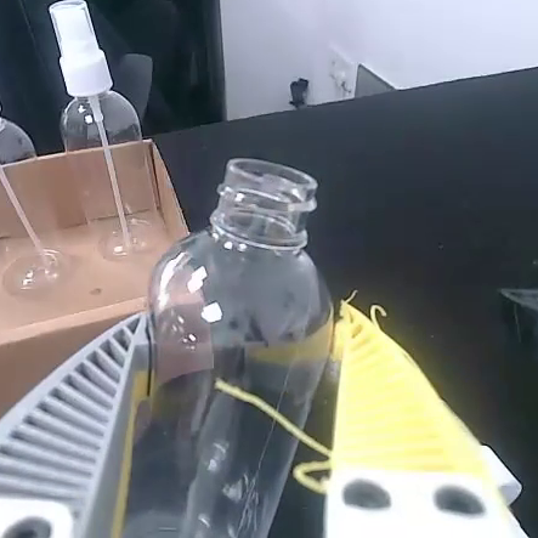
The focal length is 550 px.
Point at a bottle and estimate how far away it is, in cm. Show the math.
Pixel: (98, 119)
Endpoints: (68, 0), (131, 251)
Span in pixels = √((131 - 68)² + (251 - 0)²) = 259 px
True span ≈ 14.0 cm
Depth = focal length · true span / span in pixels = 550 · 14.0 / 259 = 29.7 cm
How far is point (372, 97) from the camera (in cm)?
52.2
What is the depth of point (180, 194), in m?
0.410
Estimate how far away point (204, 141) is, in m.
0.477
